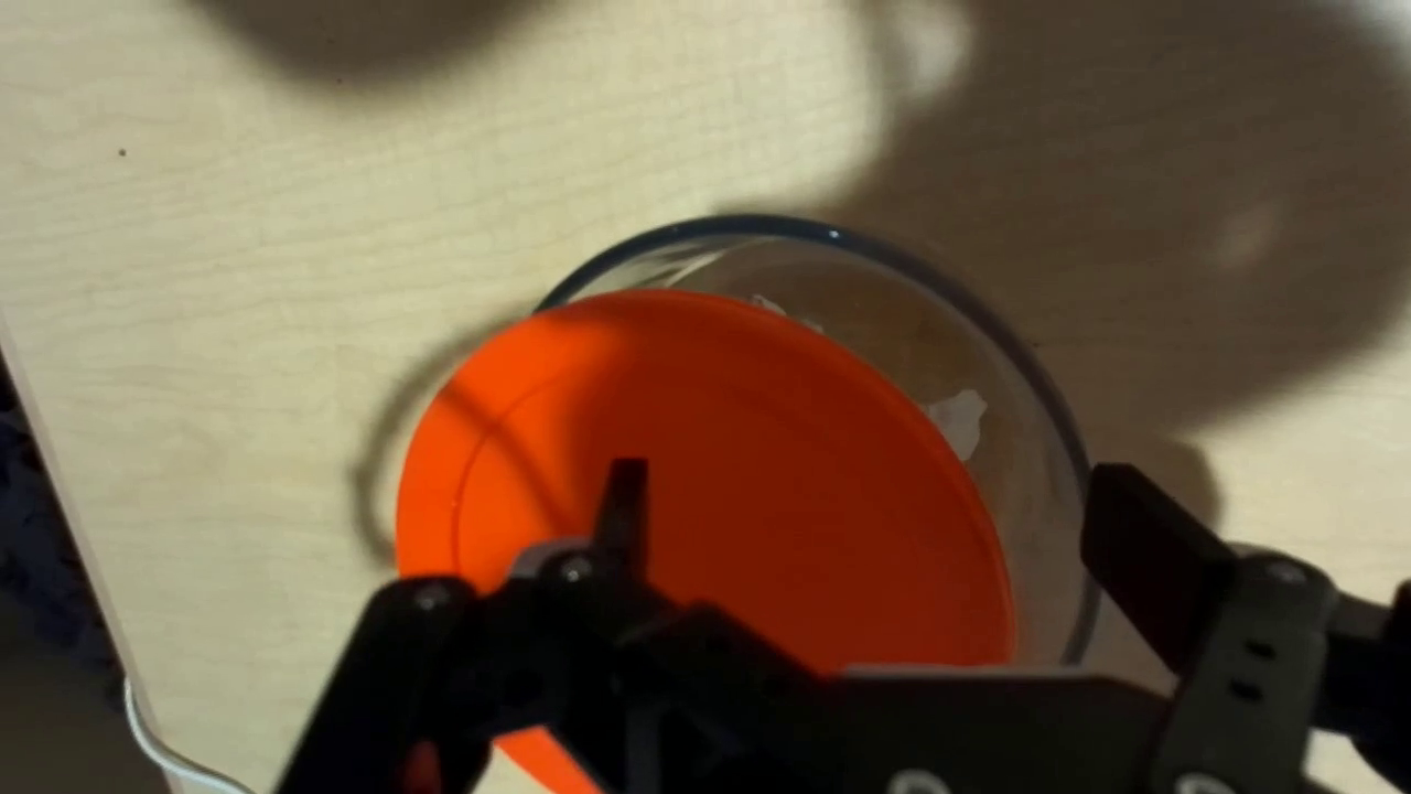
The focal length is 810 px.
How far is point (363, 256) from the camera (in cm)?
29.1
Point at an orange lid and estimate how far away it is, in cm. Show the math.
Pixel: (820, 527)
Edge pixels: (431, 405), (996, 536)
Span in the image = √((996 - 431)² + (536 - 405)²) = 580 px
True span ≈ 13.1 cm
Depth = focal length · true span / span in the image = 810 · 13.1 / 580 = 18.3 cm
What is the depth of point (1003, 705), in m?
0.09
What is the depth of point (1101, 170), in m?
0.21
